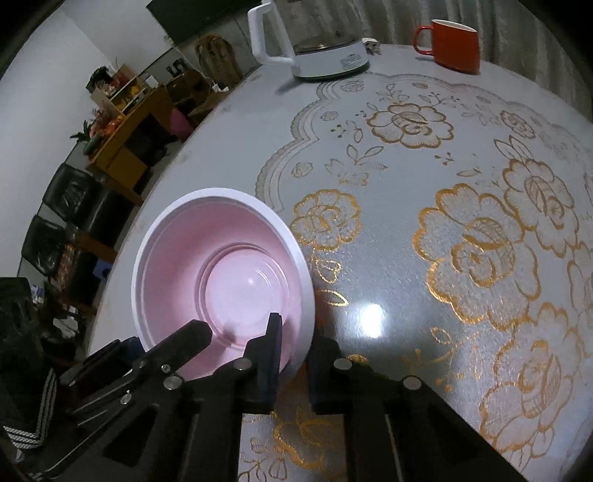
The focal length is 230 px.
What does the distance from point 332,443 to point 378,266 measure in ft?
0.401

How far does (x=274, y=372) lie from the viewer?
0.243 feet

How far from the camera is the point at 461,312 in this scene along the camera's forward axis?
112 mm

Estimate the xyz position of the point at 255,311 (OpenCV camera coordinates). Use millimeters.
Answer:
(-24, 35, 146)

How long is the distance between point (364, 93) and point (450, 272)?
24.1 centimetres

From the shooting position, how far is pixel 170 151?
220.6cm

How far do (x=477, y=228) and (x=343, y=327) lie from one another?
0.122m

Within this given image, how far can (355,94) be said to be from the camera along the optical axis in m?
0.227

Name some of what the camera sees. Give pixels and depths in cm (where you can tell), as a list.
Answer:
- mug (454, 44)
- kettle (326, 51)
- pink bowl (222, 267): 15.2 cm

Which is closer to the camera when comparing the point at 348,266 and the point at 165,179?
the point at 348,266

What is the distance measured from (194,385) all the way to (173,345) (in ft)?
0.174

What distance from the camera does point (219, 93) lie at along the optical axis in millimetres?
1492

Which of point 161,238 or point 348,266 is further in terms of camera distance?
point 348,266

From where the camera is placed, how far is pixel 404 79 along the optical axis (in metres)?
0.214

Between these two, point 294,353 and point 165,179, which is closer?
point 294,353

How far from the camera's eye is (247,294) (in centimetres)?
14.9

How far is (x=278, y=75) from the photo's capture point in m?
0.328

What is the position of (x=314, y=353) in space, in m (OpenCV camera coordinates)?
(0.009, 0.037, 0.085)
